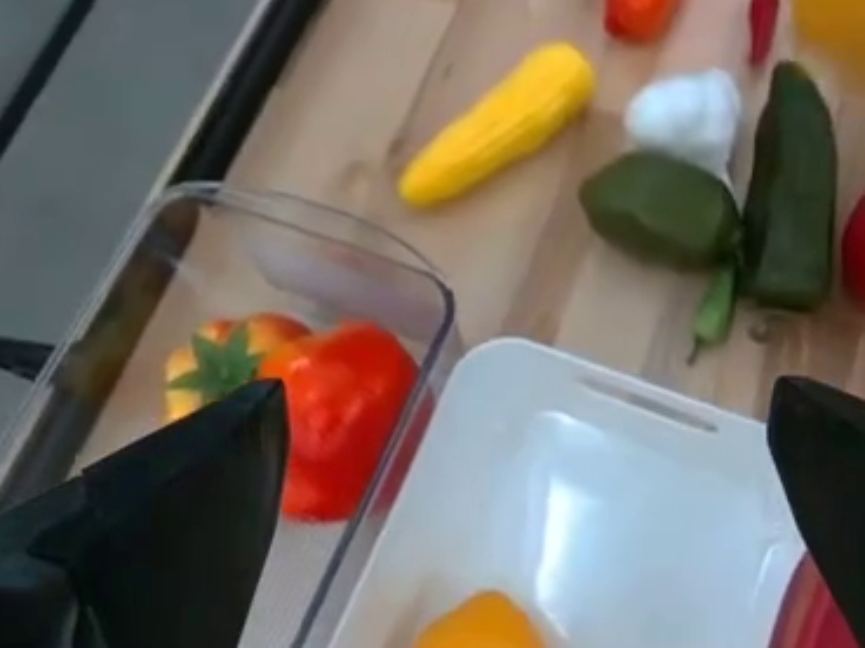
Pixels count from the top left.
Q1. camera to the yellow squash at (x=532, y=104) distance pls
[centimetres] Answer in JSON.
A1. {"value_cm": 39.2}

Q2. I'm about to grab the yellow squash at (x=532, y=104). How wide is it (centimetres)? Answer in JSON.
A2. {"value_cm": 3.4}

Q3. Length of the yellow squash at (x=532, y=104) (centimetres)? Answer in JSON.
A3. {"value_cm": 11.6}

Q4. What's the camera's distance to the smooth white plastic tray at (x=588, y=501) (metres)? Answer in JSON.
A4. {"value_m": 0.337}

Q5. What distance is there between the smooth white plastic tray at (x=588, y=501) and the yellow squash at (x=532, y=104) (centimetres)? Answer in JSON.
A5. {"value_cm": 19.8}

